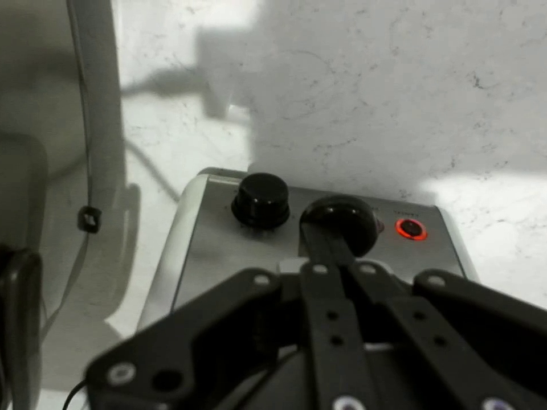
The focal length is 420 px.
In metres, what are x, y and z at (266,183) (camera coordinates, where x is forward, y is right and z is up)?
(0.210, -0.004, 0.011)

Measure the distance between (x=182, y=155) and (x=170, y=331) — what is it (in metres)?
0.175

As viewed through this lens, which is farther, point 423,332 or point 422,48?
point 422,48

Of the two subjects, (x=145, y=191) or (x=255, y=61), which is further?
(x=145, y=191)

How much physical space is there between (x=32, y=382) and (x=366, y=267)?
0.517 feet

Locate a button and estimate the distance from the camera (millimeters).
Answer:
(411,229), 221 millimeters

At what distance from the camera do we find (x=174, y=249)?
0.189 metres

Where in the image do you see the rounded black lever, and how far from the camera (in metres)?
(356, 216), 0.169 metres

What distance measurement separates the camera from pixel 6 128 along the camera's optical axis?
0.132 metres

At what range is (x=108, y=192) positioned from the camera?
27.7 centimetres

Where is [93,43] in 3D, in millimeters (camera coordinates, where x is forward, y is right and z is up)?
(213, -95, 85)

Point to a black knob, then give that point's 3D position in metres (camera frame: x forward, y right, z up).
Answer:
(262,200), at (0.200, -0.006, 0.002)

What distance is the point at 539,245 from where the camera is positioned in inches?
11.51

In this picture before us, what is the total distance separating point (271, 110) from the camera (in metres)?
0.236

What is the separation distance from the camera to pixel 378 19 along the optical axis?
0.669 ft

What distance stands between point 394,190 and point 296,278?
0.156 meters

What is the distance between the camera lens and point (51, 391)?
0.473 m

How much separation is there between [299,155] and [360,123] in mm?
40

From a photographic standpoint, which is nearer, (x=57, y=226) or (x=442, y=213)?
(x=57, y=226)

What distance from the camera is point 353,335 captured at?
0.092 m
